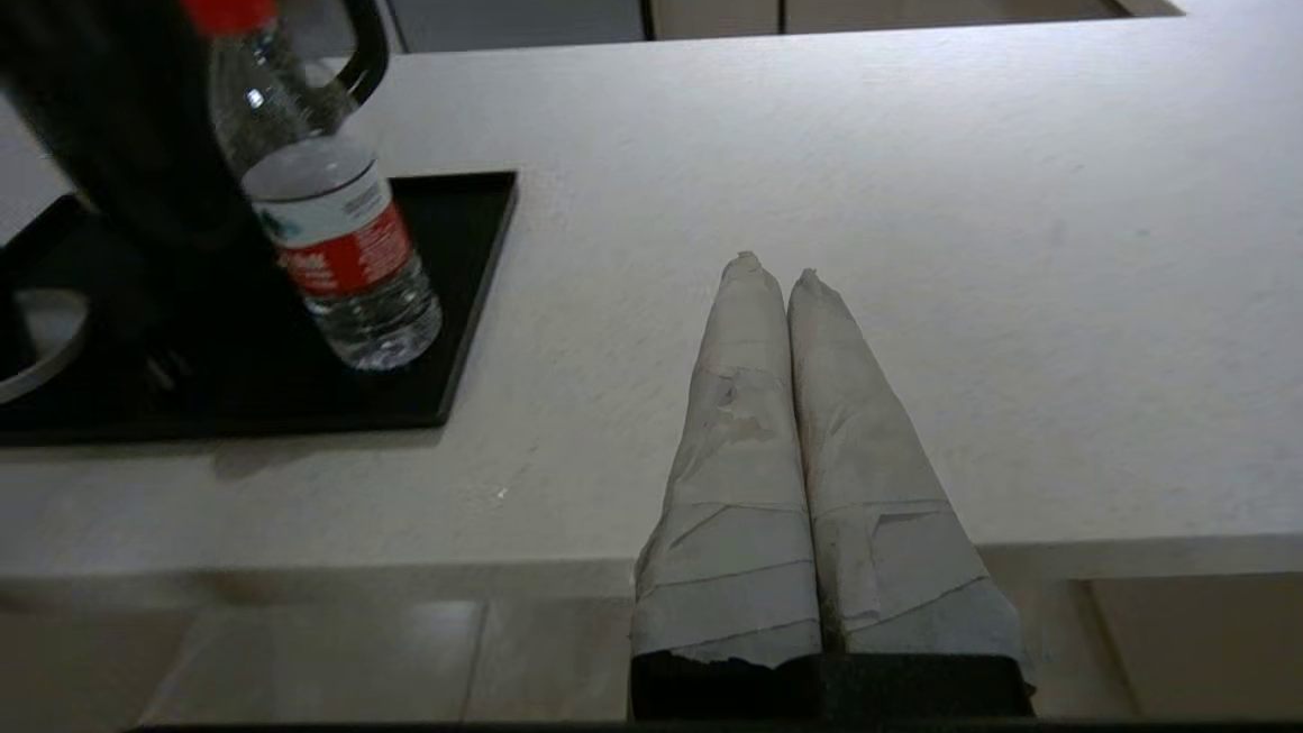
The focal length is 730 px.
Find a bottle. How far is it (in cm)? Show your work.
Position in the image: (297, 149)
Opposite edges: (247, 195), (361, 134)
Span in pixels = √((361 - 247)² + (195 - 134)²) = 129 px
True span ≈ 5.6 cm
Depth = focal length · true span / span in pixels = 730 · 5.6 / 129 = 31.7 cm
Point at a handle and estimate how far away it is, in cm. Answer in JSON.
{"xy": [362, 71], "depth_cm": 43.7}
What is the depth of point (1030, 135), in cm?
54.2
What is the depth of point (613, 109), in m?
0.59
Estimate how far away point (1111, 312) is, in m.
0.41
